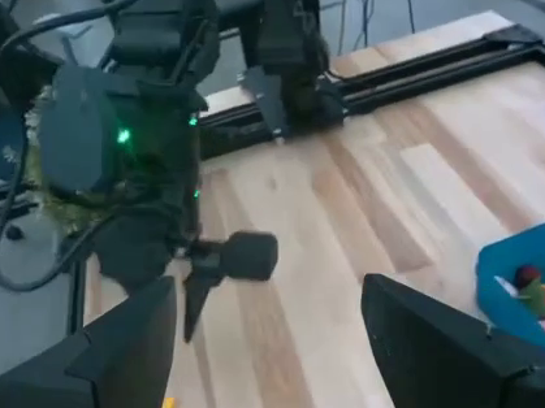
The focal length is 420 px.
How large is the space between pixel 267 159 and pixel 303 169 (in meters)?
0.062

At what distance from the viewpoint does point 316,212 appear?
55.1 centimetres

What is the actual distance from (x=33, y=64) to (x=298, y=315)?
428 millimetres

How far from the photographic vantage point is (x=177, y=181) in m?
0.319

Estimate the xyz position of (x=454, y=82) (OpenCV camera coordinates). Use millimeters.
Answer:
(282, -190, 695)

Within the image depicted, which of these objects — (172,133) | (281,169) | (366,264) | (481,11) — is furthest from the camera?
(481,11)

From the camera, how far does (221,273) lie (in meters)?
0.336

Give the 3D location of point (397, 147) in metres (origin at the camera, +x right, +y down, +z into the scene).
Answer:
(0.172, -0.079, 0.612)

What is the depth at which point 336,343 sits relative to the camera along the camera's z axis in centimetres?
42.5

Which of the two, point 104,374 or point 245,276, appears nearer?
point 104,374

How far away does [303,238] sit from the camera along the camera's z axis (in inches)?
20.58

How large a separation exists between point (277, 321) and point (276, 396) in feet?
0.261

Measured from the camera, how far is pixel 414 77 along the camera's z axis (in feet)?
2.298

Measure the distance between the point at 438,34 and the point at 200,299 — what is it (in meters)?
0.676

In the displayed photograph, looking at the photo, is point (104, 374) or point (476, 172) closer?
point (104, 374)

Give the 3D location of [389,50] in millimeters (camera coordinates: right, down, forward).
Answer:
(204, -272, 776)

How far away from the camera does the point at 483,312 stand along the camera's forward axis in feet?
1.405

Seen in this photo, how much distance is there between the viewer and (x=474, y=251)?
480mm

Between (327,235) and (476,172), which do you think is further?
(476,172)

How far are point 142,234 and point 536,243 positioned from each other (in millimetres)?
366

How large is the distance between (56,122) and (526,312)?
15.15 inches

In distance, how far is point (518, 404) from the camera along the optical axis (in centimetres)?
5.9

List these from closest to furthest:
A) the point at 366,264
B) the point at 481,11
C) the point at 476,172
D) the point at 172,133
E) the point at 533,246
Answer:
the point at 172,133
the point at 533,246
the point at 366,264
the point at 476,172
the point at 481,11
